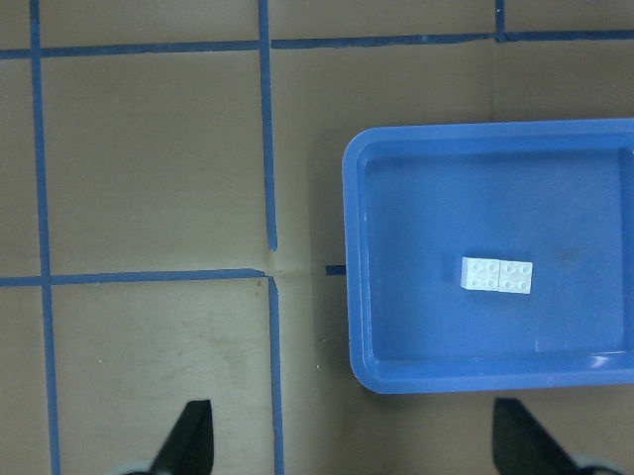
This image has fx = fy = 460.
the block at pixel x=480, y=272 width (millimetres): 37
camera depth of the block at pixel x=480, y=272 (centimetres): 46.5
